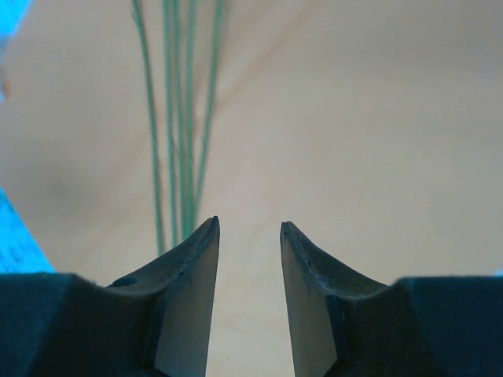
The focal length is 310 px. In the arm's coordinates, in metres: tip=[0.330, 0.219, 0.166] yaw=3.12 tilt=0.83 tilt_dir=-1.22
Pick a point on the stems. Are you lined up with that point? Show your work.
Stems: pixel (179, 118)
Spot straight below the gripper: (312, 191)
Error right in the picture ~ -0.145 m
Error up in the picture ~ 0.073 m
Picture right, in the arm's axes = (cos(yaw), sin(yaw)) = (cos(3.12), sin(3.12)) = (-1.000, 0.022)
Picture up, in the arm's axes = (-sin(yaw), cos(yaw)) = (-0.022, -1.000)
Move = error right * picture right + error up * picture up = -0.145 * (-1.000, 0.022) + 0.073 * (-0.022, -1.000) = (0.143, -0.076) m
New position = tip + move = (0.330, 0.219) + (0.143, -0.076) = (0.473, 0.143) m
Distance to move = sqrt(0.143**2 + (-0.076)**2) = 0.162 m
Lined up (within 0.02 m)? 0.162 >= 0.02, so no
